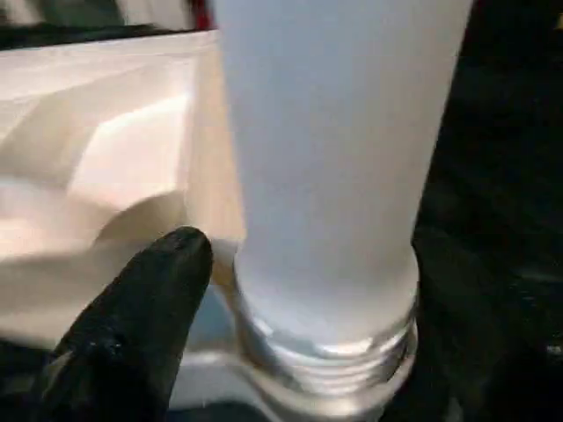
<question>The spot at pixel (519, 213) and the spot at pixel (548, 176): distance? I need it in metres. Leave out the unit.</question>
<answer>0.047</answer>
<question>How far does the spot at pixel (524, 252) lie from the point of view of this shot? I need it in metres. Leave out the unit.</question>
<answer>0.175</answer>
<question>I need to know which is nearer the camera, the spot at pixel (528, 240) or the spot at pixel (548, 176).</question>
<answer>spot at pixel (528, 240)</answer>
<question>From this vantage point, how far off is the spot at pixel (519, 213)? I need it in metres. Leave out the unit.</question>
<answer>0.197</answer>
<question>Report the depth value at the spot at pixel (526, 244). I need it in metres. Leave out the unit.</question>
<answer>0.179</answer>
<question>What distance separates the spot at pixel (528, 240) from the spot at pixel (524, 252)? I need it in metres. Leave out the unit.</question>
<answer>0.011</answer>
